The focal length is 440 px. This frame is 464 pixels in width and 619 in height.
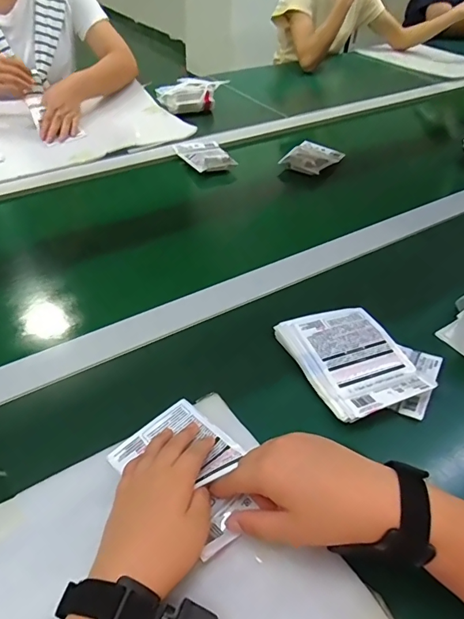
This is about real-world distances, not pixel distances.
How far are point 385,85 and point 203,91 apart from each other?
72.8 cm

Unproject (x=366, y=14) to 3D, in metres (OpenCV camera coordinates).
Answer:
(0.450, -0.987, 1.484)

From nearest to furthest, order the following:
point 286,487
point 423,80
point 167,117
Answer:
point 286,487 < point 167,117 < point 423,80

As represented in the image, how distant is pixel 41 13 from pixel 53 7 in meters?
0.035

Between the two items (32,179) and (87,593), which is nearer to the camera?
(87,593)

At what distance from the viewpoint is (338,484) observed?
1.069 ft

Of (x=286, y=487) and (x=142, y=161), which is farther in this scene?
(x=142, y=161)

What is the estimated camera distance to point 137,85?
1.096 m

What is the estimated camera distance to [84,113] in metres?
1.001

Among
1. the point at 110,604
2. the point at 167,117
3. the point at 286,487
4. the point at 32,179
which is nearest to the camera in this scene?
the point at 110,604

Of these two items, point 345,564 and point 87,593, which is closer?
point 87,593

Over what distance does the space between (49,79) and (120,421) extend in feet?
3.174

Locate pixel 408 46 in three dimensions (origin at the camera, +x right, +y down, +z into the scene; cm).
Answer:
(60.4, -90.3, 153.1)

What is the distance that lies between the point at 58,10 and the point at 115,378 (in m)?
1.001

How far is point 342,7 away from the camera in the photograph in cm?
125.0

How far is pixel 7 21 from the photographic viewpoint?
99.4 cm

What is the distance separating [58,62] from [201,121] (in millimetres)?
393

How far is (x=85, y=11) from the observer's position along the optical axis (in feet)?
3.553

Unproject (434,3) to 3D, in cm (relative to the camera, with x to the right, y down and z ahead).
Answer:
(75.1, -113.9, 166.0)

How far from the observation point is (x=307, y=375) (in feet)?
1.639

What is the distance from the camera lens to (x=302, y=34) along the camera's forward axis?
1.325m

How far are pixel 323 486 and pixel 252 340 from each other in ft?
0.927

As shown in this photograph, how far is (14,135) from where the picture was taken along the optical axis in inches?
35.21
